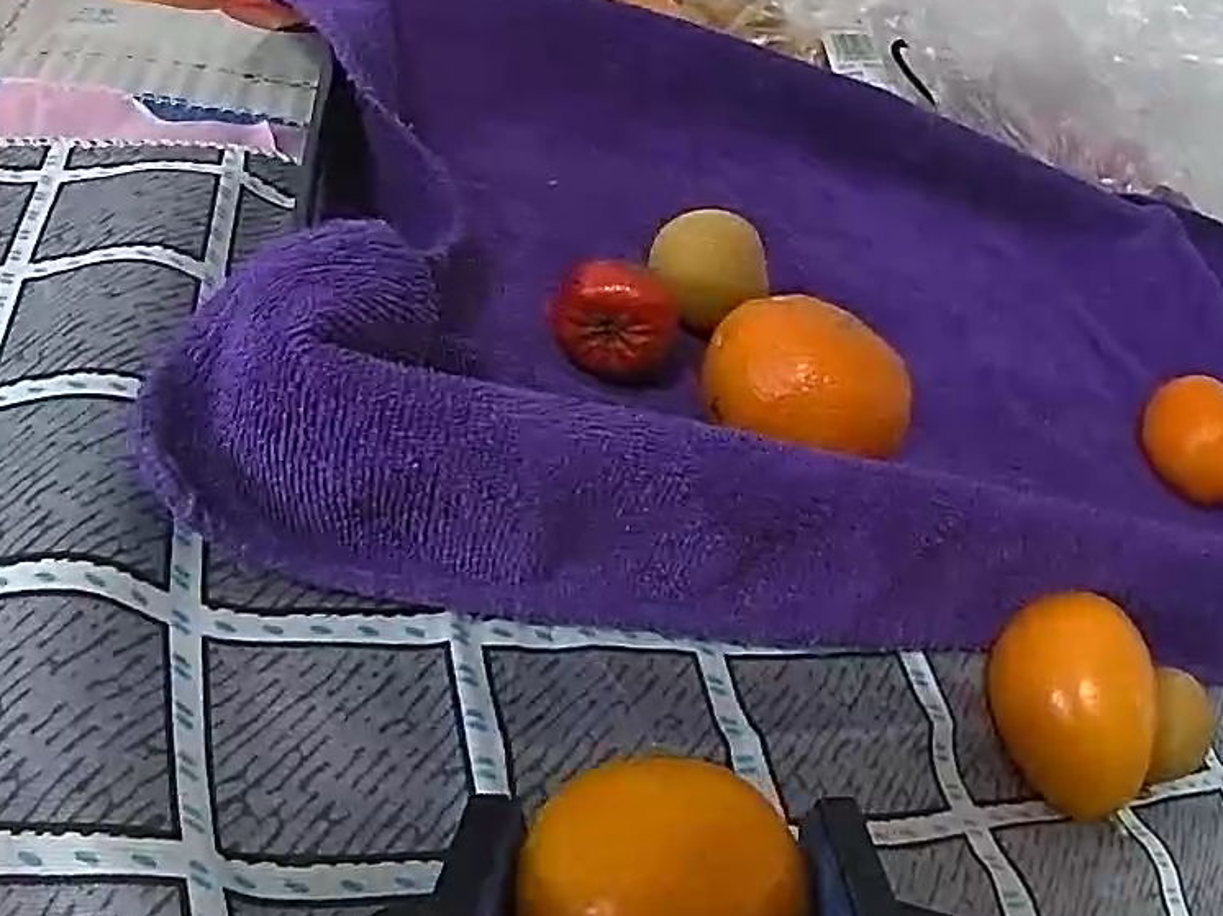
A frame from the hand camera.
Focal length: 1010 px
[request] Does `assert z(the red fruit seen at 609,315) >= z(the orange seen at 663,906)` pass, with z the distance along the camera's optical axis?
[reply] yes
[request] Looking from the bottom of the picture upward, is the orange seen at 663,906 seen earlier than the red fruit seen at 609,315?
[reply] yes
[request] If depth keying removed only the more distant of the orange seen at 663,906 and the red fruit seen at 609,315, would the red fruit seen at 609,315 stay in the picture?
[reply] no
